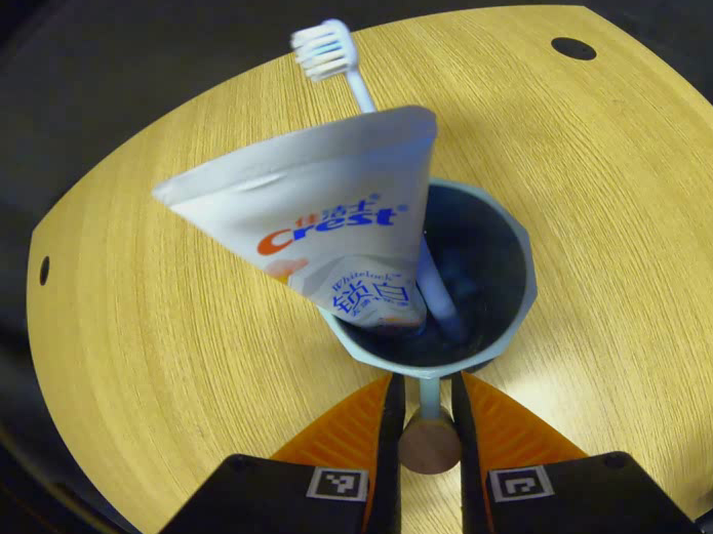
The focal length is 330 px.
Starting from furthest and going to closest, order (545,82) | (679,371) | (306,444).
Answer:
(545,82)
(679,371)
(306,444)

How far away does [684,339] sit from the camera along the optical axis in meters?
0.162

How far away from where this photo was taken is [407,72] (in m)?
0.294

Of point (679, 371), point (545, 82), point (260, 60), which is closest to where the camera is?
point (679, 371)

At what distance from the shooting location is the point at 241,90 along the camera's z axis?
1.134 feet

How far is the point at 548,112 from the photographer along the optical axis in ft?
0.804

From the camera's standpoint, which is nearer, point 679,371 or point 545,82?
point 679,371

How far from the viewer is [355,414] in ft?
0.339

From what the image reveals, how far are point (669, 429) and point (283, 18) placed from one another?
1.981 feet

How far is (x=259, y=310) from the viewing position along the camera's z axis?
0.266 metres

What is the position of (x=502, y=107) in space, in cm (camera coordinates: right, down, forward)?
(13.3, -17.7, 25.8)

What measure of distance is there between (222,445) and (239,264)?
0.191 meters

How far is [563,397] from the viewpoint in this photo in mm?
187

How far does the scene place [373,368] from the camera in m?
0.230

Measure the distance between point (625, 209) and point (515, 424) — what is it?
0.797 ft

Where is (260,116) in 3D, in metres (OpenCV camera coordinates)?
(-0.118, -0.189, 0.326)

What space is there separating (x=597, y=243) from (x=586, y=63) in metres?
0.279

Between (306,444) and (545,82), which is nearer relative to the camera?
(306,444)

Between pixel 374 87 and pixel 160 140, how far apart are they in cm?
30.3

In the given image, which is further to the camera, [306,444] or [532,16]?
[532,16]

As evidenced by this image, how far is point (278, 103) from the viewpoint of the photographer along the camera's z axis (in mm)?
324

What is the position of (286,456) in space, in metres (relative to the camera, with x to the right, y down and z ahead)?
(-0.023, 0.060, 0.078)

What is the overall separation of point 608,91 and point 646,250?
220 millimetres
